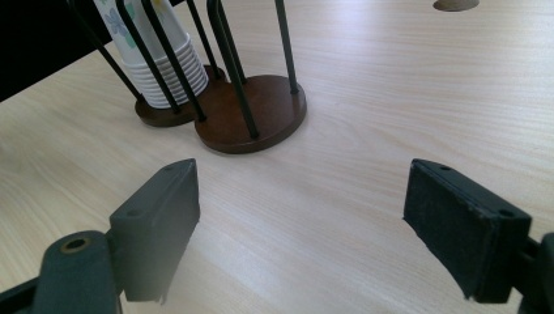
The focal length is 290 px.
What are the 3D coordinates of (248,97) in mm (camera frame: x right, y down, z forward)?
(-27, -58, 279)

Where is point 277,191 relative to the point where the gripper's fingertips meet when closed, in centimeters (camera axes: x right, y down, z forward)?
(-0.8, 1.9, 9.2)

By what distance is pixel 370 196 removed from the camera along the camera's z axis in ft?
0.607

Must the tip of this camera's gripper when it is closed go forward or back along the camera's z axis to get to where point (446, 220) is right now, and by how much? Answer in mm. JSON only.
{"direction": "back", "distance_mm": 36}

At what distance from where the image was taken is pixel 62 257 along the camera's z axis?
5.8 cm

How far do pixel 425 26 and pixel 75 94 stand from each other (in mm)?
471

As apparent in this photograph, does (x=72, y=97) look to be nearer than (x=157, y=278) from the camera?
No

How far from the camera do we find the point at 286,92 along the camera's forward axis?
27.0cm

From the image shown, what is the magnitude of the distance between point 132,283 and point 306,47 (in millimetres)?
334

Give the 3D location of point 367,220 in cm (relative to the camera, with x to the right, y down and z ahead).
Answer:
(5.6, 3.9, 17.4)

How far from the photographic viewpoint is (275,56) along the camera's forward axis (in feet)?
1.154

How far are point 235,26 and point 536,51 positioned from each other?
0.376 metres

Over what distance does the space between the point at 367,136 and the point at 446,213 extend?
152mm

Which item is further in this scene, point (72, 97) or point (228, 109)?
point (72, 97)

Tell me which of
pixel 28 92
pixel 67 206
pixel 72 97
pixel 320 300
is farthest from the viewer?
pixel 28 92

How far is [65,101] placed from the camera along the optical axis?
0.394m

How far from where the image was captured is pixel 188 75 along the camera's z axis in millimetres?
289

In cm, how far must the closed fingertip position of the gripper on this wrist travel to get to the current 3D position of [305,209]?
8.3

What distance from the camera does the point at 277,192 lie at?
8.02 inches

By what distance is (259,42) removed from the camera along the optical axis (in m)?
0.391

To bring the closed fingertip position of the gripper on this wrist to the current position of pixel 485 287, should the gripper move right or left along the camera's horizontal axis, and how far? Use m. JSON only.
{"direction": "right", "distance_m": 0.040}

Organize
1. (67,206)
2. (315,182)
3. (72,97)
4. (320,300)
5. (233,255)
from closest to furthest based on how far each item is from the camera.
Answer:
(320,300) → (233,255) → (315,182) → (67,206) → (72,97)

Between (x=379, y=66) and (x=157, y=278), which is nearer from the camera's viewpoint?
(x=157, y=278)

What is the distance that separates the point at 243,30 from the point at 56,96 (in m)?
0.294

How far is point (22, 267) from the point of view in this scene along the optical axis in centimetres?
20.5

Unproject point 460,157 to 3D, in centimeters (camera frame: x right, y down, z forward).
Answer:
(12.5, 0.1, 19.1)

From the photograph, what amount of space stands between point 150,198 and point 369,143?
0.179 meters
